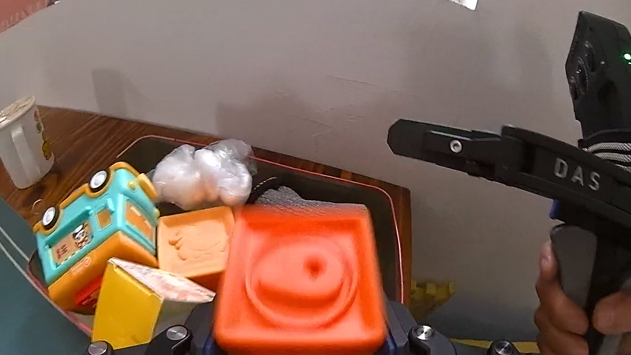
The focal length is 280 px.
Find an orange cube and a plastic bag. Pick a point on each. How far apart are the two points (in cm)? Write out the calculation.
Orange cube: at (300, 297), depth ≈ 7.7 cm
Plastic bag: at (189, 178), depth ≈ 18.1 cm
Offset in the image plane ≈ 8.8 cm
Depth offset = 18.1 - 7.7 = 10.4 cm
Straight-line distance = sqrt(offset in the image plane^2 + depth offset^2) = sqrt(8.8^2 + 10.4^2) = 13.6 cm
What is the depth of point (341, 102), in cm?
28.4
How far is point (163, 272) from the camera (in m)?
0.134
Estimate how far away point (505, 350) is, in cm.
6.1
